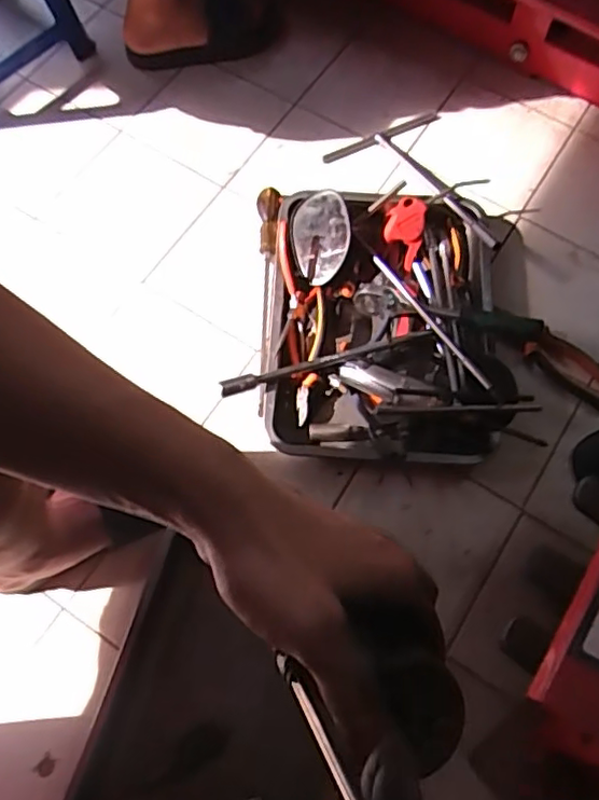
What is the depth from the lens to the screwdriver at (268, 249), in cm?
89.2
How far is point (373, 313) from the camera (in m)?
0.827
